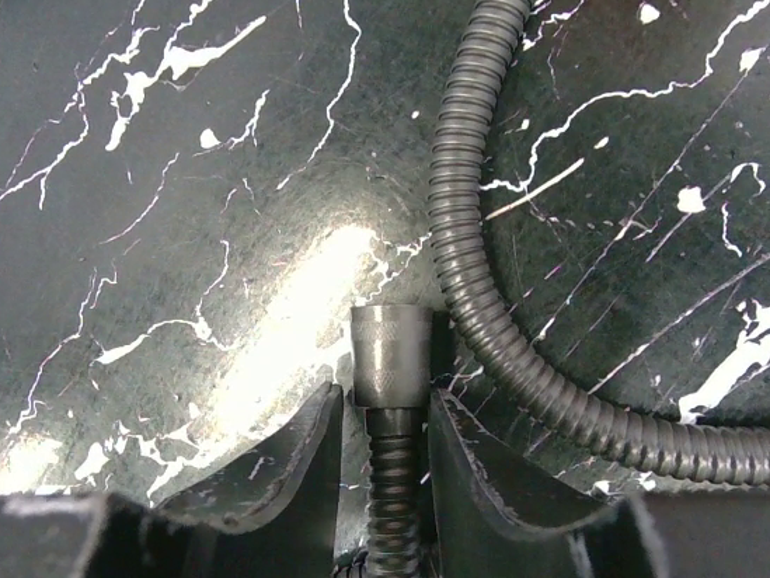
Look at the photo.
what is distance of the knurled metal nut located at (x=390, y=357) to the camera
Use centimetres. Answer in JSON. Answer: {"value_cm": 14}
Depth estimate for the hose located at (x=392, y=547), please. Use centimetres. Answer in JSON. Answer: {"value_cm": 14}
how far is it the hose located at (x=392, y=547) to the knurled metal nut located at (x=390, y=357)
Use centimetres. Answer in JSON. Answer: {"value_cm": 5}
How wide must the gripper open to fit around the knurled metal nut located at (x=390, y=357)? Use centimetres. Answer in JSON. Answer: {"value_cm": 2}
